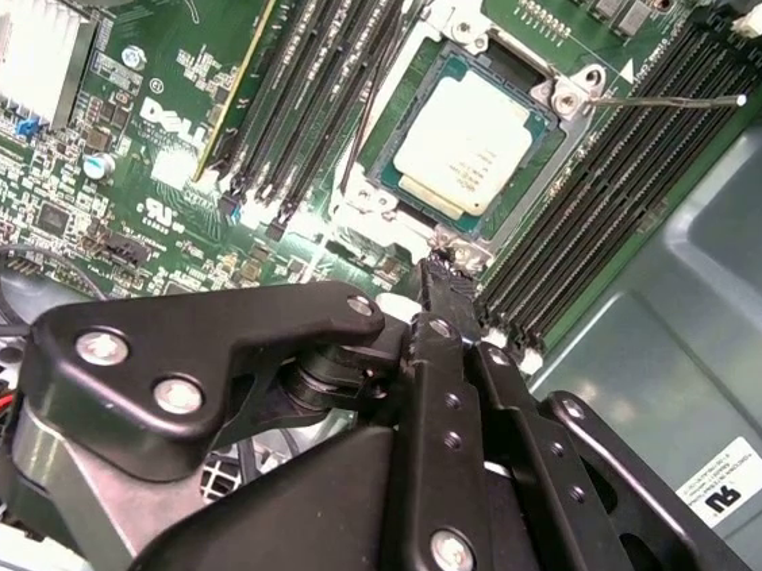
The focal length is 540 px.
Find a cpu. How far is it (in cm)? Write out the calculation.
Position in the image: (464, 141)
Opposite edges: (431, 192), (502, 92)
Apparent span = √((502 − 431)² + (192 − 92)²) = 123 px
Actual span ≈ 4.5 cm
Distance from the camera = focal length × actual span / apparent span = 540 × 4.5 / 123 = 19.8 cm
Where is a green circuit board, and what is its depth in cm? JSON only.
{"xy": [172, 81], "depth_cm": 19.8}
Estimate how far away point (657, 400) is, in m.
0.18
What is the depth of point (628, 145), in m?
0.21
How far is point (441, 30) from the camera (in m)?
0.19
